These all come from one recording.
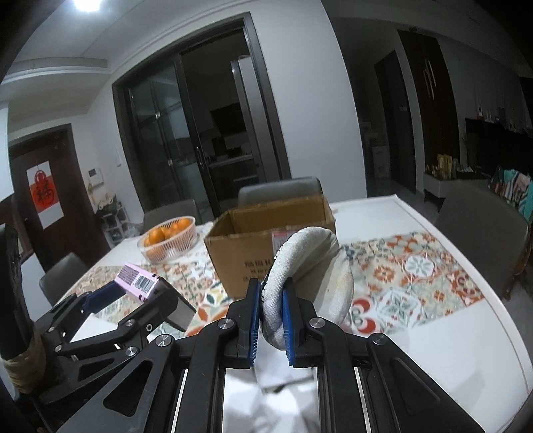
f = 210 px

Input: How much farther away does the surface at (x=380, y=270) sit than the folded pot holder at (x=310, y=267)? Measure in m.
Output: approximately 0.25 m
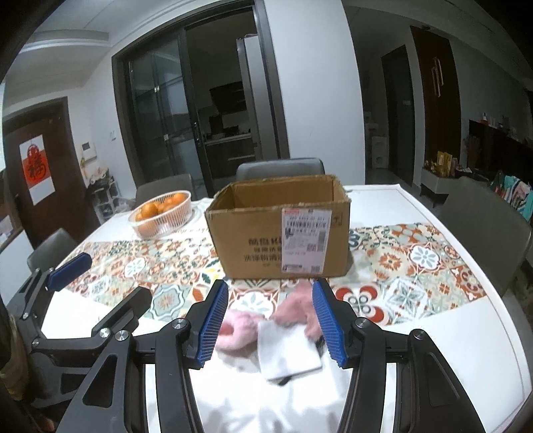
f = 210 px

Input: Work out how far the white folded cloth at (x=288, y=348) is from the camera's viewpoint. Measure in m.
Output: approximately 0.22 m
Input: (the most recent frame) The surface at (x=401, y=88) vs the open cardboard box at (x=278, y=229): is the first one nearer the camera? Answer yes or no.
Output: no
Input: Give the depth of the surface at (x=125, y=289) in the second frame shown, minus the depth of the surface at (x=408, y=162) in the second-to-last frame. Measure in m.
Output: -1.98 m
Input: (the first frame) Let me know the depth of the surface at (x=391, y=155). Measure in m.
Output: approximately 2.91 m
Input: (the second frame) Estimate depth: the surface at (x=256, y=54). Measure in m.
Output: approximately 1.18 m
